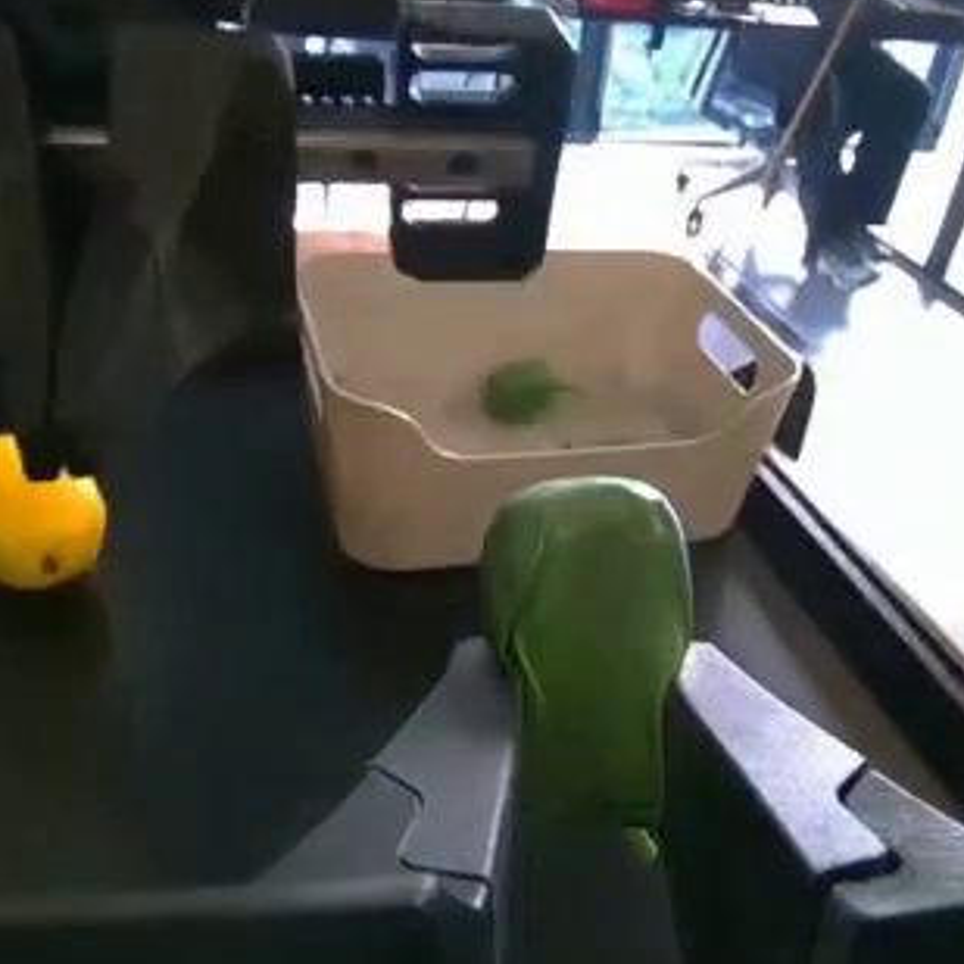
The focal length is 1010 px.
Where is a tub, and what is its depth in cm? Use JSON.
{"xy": [544, 407], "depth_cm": 50.0}
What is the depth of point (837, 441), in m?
2.192
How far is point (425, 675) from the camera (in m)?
0.360
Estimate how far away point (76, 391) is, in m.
0.143
